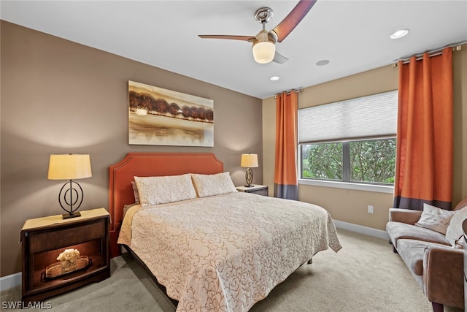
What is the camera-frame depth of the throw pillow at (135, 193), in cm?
271.7
